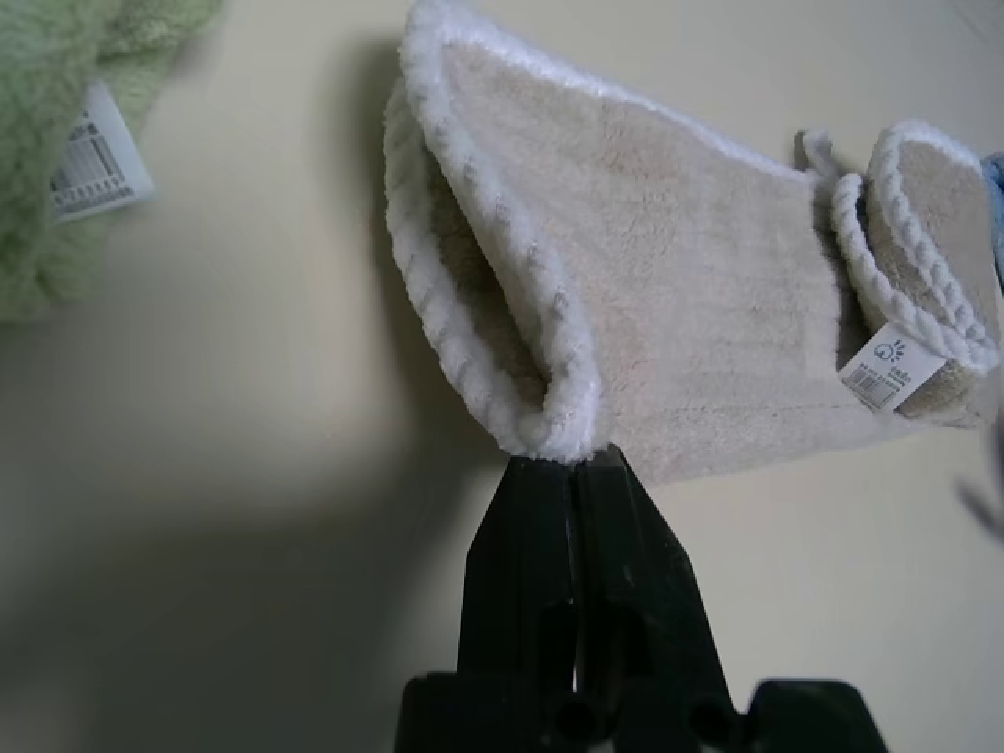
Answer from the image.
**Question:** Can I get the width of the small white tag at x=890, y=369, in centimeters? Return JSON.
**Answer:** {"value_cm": 3}

